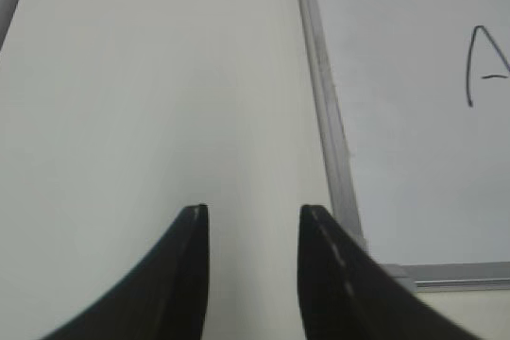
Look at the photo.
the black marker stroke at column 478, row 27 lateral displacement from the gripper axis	Right by 0.240 meters.
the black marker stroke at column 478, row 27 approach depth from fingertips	0.379 meters.
